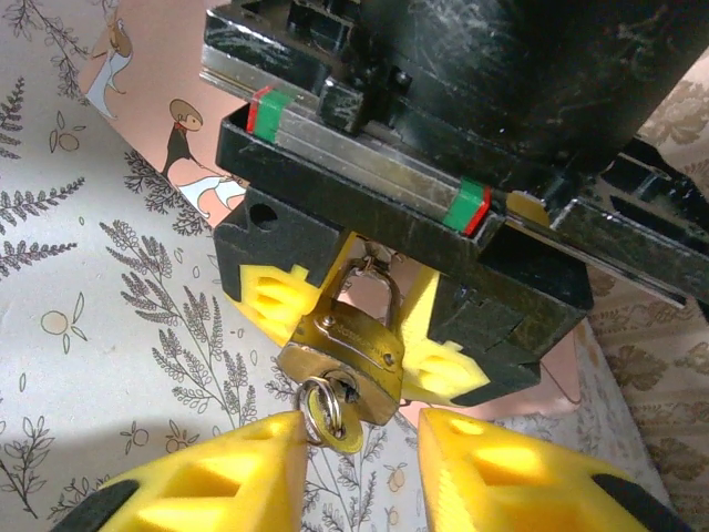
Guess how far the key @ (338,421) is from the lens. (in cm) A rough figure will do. 9 centimeters.
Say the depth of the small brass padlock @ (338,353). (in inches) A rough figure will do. 4 inches.
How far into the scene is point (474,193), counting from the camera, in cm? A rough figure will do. 7 centimeters.
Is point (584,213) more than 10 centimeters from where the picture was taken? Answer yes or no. No.
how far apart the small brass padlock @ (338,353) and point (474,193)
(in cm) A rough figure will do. 5 centimeters.
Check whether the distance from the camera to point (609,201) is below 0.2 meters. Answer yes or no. Yes.
